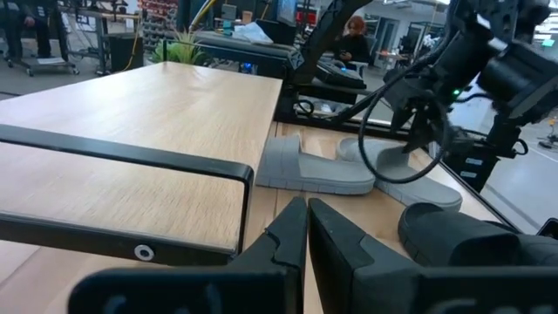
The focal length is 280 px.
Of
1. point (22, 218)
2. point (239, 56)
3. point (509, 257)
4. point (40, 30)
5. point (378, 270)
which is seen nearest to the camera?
point (378, 270)

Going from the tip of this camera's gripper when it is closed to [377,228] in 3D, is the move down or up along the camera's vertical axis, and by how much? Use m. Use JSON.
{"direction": "down", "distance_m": 0.059}

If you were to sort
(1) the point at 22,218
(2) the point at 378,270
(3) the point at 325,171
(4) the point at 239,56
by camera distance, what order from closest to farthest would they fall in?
(2) the point at 378,270 → (1) the point at 22,218 → (3) the point at 325,171 → (4) the point at 239,56

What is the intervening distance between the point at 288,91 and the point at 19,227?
0.617 meters

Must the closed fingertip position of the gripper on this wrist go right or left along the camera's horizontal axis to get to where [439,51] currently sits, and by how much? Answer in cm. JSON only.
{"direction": "right", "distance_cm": 19.4}

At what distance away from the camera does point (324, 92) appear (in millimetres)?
797

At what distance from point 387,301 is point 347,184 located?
32.4 cm

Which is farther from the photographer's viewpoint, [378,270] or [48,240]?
[48,240]

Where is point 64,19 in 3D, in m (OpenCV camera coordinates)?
(-2.550, -1.653, 3.290)

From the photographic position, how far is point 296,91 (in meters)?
0.709

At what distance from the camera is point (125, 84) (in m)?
0.310

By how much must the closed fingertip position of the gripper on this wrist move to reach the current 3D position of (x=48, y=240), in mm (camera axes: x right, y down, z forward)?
(-113, 16, 14)

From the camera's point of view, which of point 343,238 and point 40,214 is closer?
point 343,238

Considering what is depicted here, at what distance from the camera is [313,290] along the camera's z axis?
0.234 meters

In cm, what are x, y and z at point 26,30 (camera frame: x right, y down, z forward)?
(-287.1, -145.2, 315.3)

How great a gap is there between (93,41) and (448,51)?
4293 mm

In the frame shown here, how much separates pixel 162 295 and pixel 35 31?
14.670 ft

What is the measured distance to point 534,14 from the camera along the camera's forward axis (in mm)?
306

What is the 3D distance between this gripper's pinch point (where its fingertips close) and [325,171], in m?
0.268

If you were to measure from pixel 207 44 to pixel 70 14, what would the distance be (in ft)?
11.470

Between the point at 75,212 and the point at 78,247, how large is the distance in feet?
0.053

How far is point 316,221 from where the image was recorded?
85 mm

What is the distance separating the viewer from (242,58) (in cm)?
95.9

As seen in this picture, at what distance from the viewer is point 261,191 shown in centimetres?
33.4

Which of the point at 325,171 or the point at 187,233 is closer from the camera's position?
the point at 187,233

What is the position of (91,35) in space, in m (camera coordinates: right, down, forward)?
(-2.368, -1.550, 3.475)

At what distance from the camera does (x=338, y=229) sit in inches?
2.99
